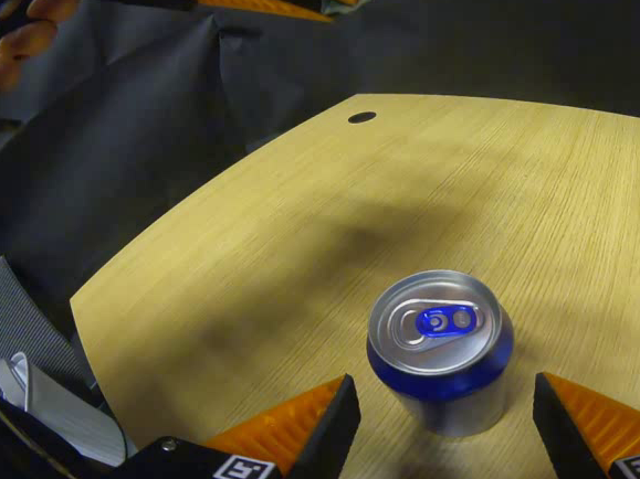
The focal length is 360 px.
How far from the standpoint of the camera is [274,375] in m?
0.26

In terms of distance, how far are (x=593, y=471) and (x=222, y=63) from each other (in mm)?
946

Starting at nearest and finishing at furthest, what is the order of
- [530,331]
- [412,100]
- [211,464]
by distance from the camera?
[211,464]
[530,331]
[412,100]

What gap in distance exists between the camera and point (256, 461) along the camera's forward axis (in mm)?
77

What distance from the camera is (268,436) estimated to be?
98 mm

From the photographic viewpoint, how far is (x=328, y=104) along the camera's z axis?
76.5 cm

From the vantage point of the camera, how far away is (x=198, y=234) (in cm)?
48.1

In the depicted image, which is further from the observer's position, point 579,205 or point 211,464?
point 579,205

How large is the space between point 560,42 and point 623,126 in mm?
176

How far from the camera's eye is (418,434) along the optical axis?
17.8 cm

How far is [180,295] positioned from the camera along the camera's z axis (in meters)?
0.39

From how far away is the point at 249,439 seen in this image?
0.316 feet

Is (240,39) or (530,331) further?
(240,39)

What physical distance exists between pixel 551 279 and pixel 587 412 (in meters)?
0.17

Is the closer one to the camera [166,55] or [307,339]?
[307,339]

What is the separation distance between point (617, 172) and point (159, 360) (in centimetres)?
52.1

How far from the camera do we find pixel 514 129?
42.0 centimetres

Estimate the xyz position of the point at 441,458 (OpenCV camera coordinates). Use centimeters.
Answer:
(5.8, 13.9, 16.0)

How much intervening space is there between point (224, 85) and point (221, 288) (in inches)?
25.81

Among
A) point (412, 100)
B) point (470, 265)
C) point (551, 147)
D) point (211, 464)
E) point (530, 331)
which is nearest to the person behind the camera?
point (211, 464)

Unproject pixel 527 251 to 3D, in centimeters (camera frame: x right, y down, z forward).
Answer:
(16.3, 0.9, 25.5)

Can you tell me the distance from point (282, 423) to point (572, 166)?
1.278 feet

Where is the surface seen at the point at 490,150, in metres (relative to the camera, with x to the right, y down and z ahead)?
(0.199, -0.127, 0.395)
